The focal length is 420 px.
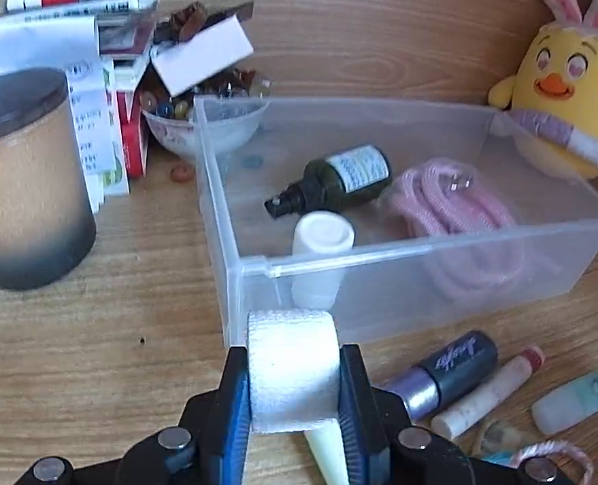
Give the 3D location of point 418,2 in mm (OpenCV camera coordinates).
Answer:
(121, -245, 362)

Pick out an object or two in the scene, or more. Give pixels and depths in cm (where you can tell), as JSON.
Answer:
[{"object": "pink cord", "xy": [460, 217]}, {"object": "white tape roll", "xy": [294, 370], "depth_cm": 10.8}, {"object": "lidded brown mug", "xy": [11, 183], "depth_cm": 17.1}, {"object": "yellow plush chick", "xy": [576, 109], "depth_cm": 32.7}, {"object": "mint bottle", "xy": [576, 404], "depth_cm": 17.9}, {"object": "dark bottle", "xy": [345, 183], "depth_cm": 26.7}]

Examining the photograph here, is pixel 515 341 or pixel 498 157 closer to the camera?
pixel 515 341

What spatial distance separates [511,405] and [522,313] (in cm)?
7.5

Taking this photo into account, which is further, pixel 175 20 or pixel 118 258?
pixel 175 20

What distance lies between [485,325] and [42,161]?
0.880 feet

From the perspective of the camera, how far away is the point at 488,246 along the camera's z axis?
18.4 centimetres

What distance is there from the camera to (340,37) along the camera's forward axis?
0.371 m

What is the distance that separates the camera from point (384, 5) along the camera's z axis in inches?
14.10

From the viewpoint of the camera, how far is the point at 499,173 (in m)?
0.335

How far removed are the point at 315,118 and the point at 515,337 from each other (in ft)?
0.656

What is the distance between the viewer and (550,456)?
6.65 inches

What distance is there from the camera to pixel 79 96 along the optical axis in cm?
23.7

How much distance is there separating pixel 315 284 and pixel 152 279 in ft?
0.397

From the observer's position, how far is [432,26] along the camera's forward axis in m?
0.383

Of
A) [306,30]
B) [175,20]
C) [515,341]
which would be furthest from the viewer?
[306,30]

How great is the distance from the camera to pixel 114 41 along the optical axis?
23.3cm

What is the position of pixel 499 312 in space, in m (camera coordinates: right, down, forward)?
(0.130, 0.044, 0.247)
